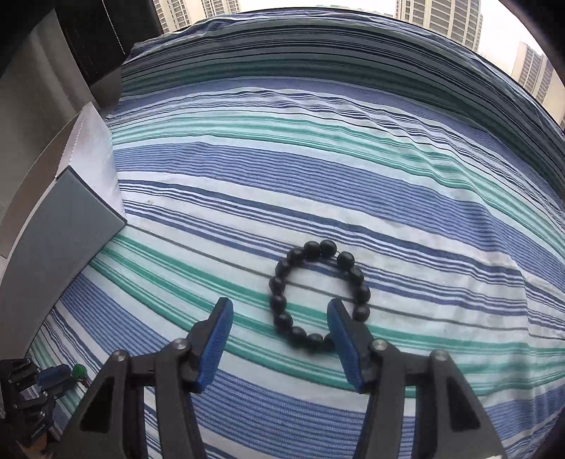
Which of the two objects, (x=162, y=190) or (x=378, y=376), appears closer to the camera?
(x=378, y=376)

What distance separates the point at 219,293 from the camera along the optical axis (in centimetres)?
14.9

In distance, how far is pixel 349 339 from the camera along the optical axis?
83 mm

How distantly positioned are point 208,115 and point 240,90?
0.254ft

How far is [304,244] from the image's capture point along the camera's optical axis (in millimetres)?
158

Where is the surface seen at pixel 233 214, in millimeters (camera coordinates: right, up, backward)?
(-38, 24, -177)

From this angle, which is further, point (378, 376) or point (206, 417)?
point (206, 417)

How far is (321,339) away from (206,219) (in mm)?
130

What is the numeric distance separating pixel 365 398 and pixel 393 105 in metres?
0.337

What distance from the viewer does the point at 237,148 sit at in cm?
21.3

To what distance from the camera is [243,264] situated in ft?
0.513

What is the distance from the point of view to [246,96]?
0.268 m

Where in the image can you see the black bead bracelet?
(319,294)

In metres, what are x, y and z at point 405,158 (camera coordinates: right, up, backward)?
(0.130, 0.088, -0.185)

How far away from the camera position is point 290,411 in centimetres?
10.9

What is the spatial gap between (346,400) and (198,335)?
10.2cm

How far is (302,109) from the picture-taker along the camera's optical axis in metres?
0.235

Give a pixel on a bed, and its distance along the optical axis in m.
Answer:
(353, 169), 0.184 m

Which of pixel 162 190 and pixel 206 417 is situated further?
pixel 162 190
